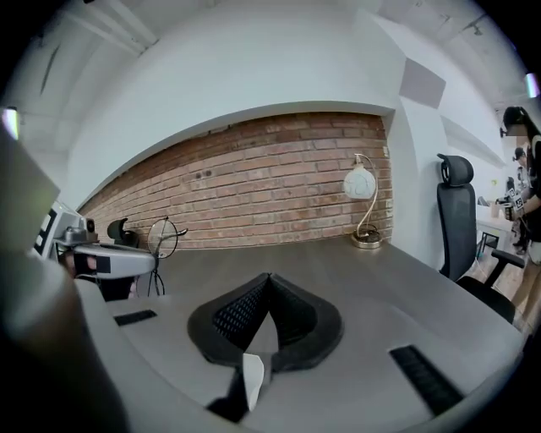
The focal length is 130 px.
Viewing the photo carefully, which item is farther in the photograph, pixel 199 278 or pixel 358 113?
pixel 358 113

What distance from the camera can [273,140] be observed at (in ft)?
1.950

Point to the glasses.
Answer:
[161,237]

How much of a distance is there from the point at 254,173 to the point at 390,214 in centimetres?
83.2

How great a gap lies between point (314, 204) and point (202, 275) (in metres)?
0.613

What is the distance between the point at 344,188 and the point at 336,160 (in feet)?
0.672

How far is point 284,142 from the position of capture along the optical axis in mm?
592

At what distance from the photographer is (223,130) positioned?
1.964 ft

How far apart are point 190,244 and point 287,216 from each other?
2.109 ft

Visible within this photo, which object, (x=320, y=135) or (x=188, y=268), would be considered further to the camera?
(x=320, y=135)

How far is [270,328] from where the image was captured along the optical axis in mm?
223

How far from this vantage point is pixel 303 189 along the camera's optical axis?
2.054ft

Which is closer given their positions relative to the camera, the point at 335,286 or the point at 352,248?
the point at 335,286

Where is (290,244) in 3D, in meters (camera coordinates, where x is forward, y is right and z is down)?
(0.651, 0.092, 0.157)

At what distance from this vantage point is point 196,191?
670mm

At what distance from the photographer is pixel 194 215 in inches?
27.35

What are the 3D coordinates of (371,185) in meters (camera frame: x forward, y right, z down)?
(0.406, 0.374, -0.111)

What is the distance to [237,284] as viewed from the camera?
389 mm
